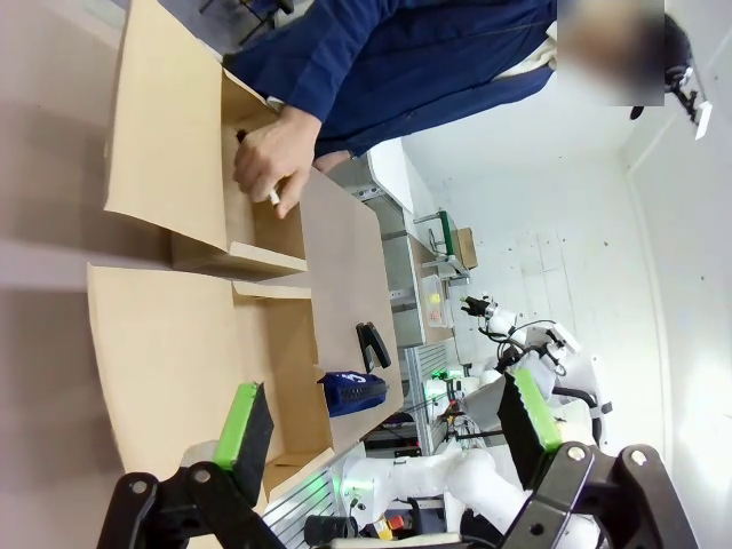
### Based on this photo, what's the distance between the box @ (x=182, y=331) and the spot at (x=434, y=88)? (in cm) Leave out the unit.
66.5

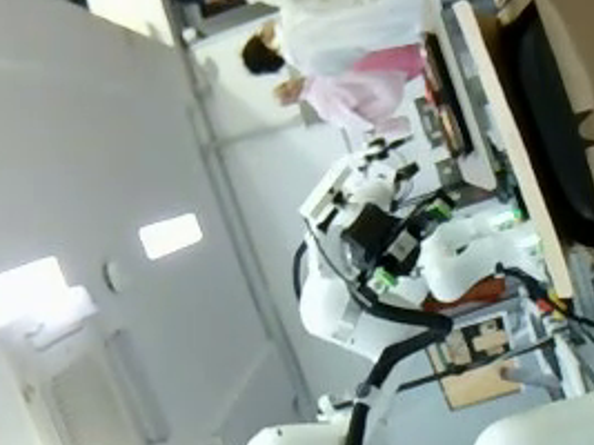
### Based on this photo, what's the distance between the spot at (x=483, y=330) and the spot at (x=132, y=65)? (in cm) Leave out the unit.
309.2

